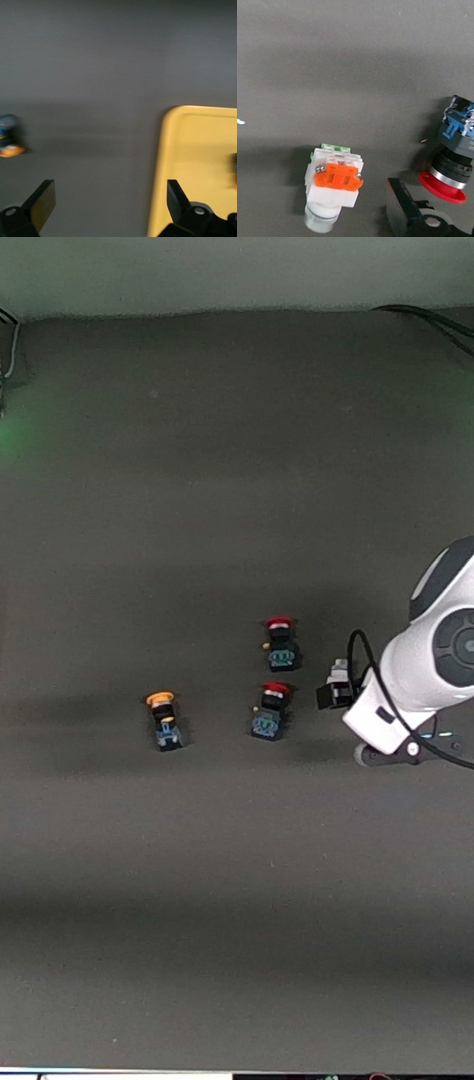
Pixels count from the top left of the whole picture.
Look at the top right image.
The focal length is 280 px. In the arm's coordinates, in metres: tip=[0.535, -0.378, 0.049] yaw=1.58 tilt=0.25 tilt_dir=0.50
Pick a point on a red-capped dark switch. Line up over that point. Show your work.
Red-capped dark switch: at (465, 147)
Where the gripper would land: (303, 150)
Offset right in the image ≈ 0.115 m
Offset up in the image ≈ 0.010 m
Image right, in the arm's axes = (cos(yaw), sin(yaw)) = (cos(1.58), sin(1.58)) = (-0.009, 1.000)
Image up, in the arm's axes = (-sin(yaw), cos(yaw)) = (-1.000, -0.009)
Move = offset right × image right + offset up × image up = 0.115 × (-0.009, 1.000) + 0.010 × (-1.000, -0.009) = (-0.011, 0.115) m
Target = tip + move = (0.535, -0.378) + (-0.011, 0.115) = (0.524, -0.263) m
Distance to move = √((-0.011)² + 0.115²) = 0.116 m
Lined up already (within 0.02 m)? 0.116 ≥ 0.02, so no
